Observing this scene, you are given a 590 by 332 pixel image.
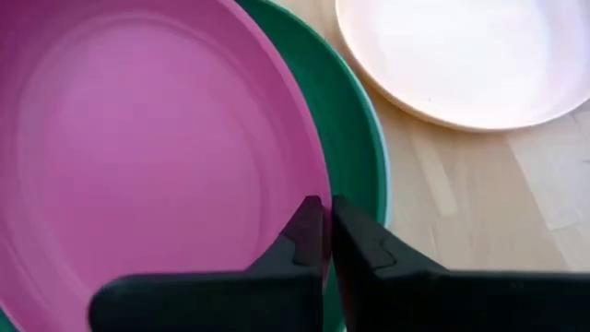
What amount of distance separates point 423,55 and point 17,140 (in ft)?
0.800

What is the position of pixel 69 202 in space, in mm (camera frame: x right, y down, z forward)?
(-109, 17, 143)

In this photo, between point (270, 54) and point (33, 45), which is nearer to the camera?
point (270, 54)

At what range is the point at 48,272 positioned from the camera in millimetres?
148

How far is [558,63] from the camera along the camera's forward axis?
20.6 centimetres

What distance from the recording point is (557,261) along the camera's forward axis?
0.564 feet

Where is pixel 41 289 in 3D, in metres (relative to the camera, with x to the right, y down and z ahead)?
(-0.126, 0.060, 0.147)

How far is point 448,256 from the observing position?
17.5cm

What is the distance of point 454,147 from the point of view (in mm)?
193

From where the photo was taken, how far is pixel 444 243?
0.177 m

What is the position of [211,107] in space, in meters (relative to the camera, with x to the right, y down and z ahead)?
(-0.034, -0.025, 0.123)

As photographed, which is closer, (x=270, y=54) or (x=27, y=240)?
(x=270, y=54)

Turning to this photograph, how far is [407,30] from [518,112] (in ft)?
0.306

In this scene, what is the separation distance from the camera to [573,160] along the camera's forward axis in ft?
0.615

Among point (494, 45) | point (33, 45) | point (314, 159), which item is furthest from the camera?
point (494, 45)

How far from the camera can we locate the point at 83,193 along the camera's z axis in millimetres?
140

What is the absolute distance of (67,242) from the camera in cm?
14.6

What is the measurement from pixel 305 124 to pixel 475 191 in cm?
13.5

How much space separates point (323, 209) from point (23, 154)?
149mm

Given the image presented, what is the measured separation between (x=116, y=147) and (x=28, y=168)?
0.051m

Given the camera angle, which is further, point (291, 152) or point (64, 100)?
point (64, 100)

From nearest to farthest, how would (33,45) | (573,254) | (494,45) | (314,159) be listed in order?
(314,159), (33,45), (573,254), (494,45)
